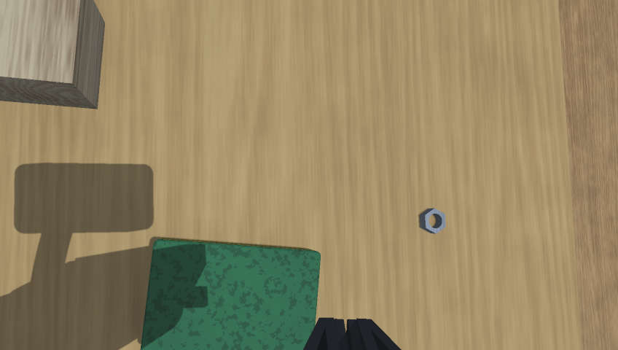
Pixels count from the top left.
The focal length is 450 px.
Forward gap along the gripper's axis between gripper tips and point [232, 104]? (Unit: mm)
222 millimeters
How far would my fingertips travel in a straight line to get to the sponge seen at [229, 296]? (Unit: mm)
186 millimeters
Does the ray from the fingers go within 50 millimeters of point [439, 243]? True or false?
false
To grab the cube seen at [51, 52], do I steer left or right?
left
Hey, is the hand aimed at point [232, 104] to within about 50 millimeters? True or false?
false
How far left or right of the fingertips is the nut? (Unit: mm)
right: 90 millimeters
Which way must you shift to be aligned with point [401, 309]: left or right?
right
